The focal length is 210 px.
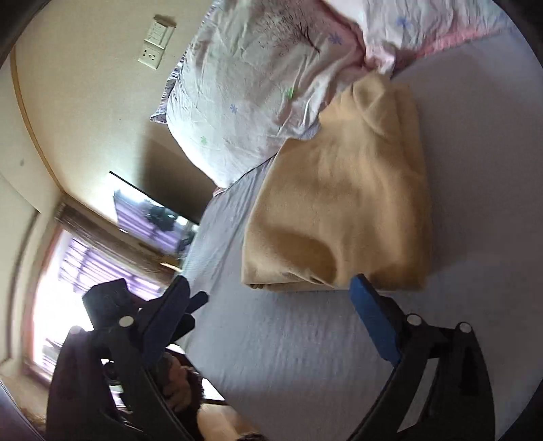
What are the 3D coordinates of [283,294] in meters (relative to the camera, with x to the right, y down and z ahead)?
(0.015, 0.077, 0.213)

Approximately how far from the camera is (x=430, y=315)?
0.303ft

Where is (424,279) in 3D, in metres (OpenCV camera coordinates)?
(0.084, 0.031, 0.087)

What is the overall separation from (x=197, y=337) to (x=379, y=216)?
1.157 feet

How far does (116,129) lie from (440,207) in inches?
44.05

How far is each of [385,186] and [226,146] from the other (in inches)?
15.68

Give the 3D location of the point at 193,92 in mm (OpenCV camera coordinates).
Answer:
(-167, -283, 371)

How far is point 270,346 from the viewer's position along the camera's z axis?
7.33 inches

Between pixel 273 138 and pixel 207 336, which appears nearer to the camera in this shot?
pixel 207 336

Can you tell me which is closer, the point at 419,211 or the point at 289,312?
the point at 419,211

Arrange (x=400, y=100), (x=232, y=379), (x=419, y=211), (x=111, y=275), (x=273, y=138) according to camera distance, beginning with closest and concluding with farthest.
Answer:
(x=419, y=211)
(x=400, y=100)
(x=232, y=379)
(x=273, y=138)
(x=111, y=275)

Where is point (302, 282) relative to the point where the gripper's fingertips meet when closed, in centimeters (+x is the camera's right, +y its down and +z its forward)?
(3.1, 2.2, 6.7)

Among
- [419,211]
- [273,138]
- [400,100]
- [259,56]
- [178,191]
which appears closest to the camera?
[419,211]

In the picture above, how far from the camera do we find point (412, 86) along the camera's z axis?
0.618ft

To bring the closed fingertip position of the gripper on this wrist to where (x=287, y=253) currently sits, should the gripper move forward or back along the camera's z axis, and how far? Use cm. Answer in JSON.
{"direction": "forward", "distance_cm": 4.2}

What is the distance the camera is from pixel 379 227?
0.114 meters

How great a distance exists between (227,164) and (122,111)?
60.8 cm

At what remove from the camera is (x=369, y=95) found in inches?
6.71

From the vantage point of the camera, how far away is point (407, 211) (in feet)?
0.307

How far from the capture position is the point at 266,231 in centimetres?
20.7

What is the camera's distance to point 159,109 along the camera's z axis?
545 mm

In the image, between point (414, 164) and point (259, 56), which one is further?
point (259, 56)

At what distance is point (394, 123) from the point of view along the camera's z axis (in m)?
0.133

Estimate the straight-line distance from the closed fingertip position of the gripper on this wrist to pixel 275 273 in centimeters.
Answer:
5.7

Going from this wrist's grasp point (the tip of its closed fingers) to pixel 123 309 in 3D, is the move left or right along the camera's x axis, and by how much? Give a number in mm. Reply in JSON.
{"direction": "left", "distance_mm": 194}

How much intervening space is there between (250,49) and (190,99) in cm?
19.4

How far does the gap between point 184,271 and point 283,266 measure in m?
0.512
